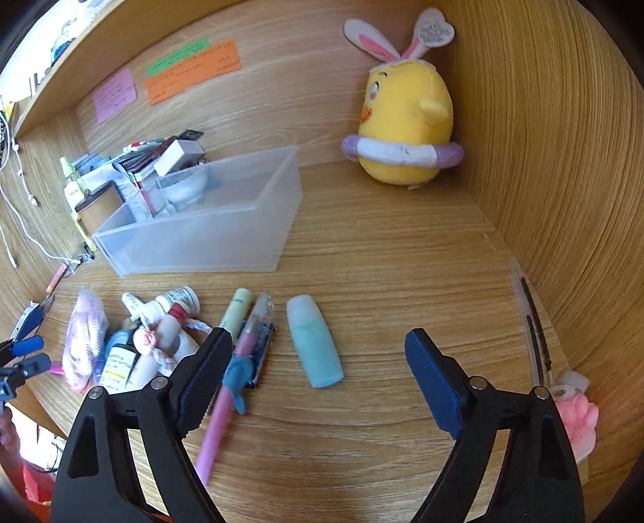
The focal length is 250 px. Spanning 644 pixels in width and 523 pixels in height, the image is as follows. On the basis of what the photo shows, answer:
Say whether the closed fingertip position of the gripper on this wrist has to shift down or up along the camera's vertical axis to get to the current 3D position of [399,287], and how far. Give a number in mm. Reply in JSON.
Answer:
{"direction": "up", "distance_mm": 20}

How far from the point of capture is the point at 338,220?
0.906ft

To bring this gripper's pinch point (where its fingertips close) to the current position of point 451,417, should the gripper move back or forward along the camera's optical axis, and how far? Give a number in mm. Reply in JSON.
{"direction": "back", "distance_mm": 70}

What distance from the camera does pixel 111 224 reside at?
251mm

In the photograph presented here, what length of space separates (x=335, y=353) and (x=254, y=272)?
12.1cm

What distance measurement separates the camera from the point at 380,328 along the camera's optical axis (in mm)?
167

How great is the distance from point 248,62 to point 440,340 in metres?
0.464

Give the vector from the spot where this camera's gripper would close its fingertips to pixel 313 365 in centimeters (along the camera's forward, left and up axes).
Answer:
(1.3, 0.3, -2.3)

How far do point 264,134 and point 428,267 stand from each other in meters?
0.359

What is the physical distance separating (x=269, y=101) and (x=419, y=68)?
0.255 metres

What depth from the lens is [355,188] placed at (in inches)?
12.99

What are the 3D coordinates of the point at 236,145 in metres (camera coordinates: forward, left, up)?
(0.406, 0.149, 0.225)

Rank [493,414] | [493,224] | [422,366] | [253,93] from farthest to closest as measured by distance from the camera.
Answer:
[253,93] > [493,224] > [422,366] > [493,414]

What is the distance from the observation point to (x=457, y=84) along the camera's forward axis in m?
0.219

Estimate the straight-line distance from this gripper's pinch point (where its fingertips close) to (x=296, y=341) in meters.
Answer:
0.036

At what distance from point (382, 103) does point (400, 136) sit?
1.83 inches

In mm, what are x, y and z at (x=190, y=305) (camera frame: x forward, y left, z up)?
(184, 104, -32)

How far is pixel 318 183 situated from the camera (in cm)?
36.2

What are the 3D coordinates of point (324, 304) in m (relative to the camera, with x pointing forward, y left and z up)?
(0.192, -0.005, -0.029)

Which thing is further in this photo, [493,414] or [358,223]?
[358,223]

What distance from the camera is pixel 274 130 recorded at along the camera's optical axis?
387 mm

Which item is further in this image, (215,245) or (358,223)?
(358,223)

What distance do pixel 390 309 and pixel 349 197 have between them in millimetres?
184

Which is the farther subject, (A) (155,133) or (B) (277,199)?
(A) (155,133)

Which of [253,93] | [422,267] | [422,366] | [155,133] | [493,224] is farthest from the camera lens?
[155,133]

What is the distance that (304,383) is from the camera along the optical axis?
146mm

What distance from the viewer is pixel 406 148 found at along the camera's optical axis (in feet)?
0.732
